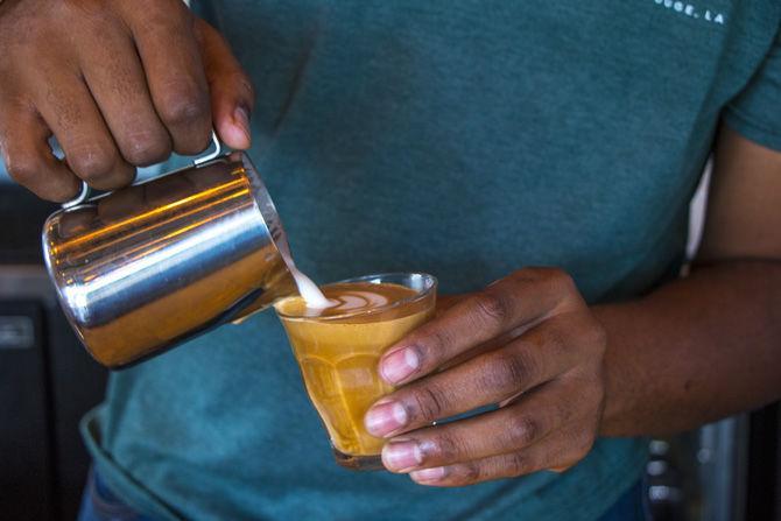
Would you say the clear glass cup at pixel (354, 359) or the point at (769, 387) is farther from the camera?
the point at (769, 387)
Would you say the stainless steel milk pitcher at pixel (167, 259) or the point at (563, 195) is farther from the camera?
the point at (563, 195)
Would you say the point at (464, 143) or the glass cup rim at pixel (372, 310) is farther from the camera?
the point at (464, 143)
